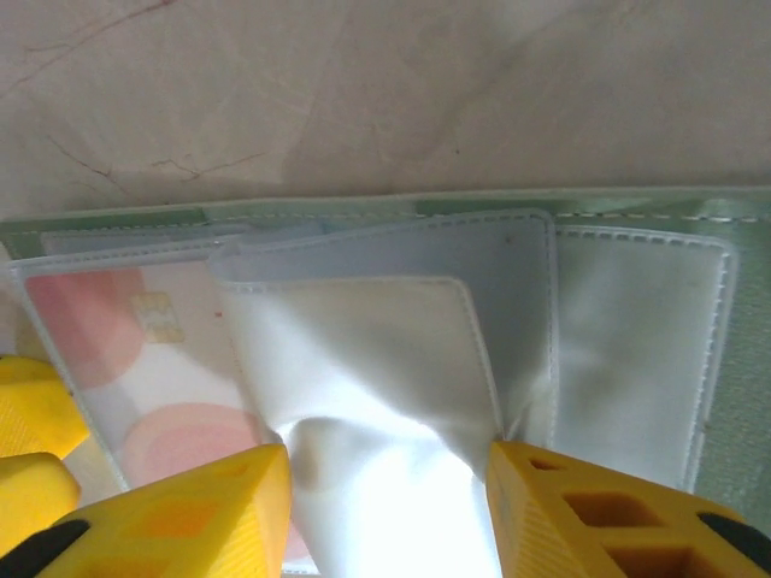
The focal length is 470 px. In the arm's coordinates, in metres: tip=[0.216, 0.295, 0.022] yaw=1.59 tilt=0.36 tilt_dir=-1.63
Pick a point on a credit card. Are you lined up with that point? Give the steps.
Credit card: at (115, 363)
Where the gripper would land: (387, 469)
Offset right in the picture ≈ -0.068 m
Offset up in the picture ≈ 0.009 m
Picture right, in the arm's axes = (cos(yaw), sin(yaw)) = (cos(1.59), sin(1.59)) = (-0.019, 1.000)
Picture up, in the arm's axes = (-sin(yaw), cos(yaw)) = (-1.000, -0.019)
Move = offset right * picture right + offset up * picture up = -0.068 * (-0.019, 1.000) + 0.009 * (-1.000, -0.019) = (-0.008, -0.068) m
Target = tip + move = (0.216, 0.295) + (-0.008, -0.068) = (0.208, 0.227) m
Length of the move = sqrt((-0.008)^2 + (-0.068)^2) = 0.068 m
Lined up (within 0.02 m)? 0.068 >= 0.02, so no
